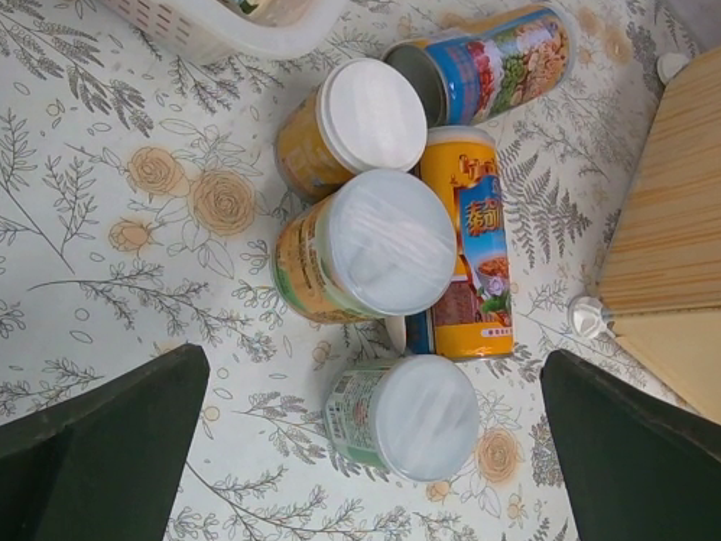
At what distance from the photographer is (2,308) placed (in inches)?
10.65

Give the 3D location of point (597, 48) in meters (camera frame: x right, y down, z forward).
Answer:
(0.225, -0.211, 0.530)

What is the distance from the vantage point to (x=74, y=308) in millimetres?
285

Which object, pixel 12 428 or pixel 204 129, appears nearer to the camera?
pixel 12 428

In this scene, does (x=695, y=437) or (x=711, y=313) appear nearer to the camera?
(x=695, y=437)

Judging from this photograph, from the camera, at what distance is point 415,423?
291 millimetres

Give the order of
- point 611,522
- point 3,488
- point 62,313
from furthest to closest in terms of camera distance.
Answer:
1. point 62,313
2. point 611,522
3. point 3,488

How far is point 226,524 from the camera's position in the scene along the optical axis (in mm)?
304

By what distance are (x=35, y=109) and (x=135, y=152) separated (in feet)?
0.163

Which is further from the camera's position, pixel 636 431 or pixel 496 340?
pixel 496 340

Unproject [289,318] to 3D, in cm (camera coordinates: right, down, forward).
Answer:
(-4.2, 2.9, 34.0)

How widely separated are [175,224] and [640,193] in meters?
0.399

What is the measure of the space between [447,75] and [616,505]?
0.956 ft

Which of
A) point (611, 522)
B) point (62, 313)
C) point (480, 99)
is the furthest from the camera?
point (480, 99)

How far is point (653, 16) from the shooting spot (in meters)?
0.586

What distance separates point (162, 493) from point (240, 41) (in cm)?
18.2

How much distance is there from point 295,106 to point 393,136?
0.292 ft

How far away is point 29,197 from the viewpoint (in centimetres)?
28.4

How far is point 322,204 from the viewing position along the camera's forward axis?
286 mm

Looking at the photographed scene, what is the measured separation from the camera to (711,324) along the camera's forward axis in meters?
0.381

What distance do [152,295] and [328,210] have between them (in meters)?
0.110

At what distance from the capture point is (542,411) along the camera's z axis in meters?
0.429

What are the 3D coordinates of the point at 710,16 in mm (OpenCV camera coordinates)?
(396, -288, 626)
